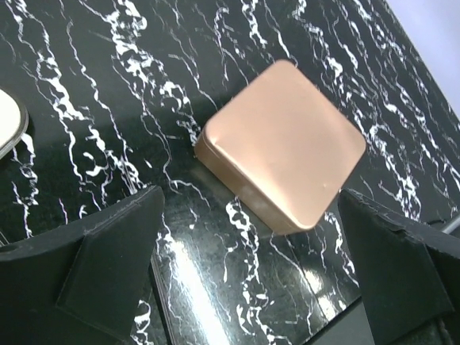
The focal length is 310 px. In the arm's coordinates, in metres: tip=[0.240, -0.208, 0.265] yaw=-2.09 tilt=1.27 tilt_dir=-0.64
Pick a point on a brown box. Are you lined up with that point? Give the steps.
Brown box: at (279, 145)
Where the gripper would land if it went straight down: (171, 248)
Gap right in the picture: about 0.110 m
Gap up in the picture: about 0.124 m
Picture right, in the arm's axes = (cos(yaw), sin(yaw)) = (cos(-2.09), sin(-2.09)) = (-0.496, -0.868)
Picture up, in the arm's axes = (-sin(yaw), cos(yaw)) = (0.868, -0.496)
Move = gap right * picture right + gap up * picture up = 0.110 * (-0.496, -0.868) + 0.124 * (0.868, -0.496) = (0.053, -0.157) m
New position = tip + move = (0.240, -0.208) + (0.053, -0.157) = (0.293, -0.365) m
Length of the move = sqrt(0.053^2 + (-0.157)^2) = 0.166 m
Lined up (within 0.02 m)? 0.166 >= 0.02, so no
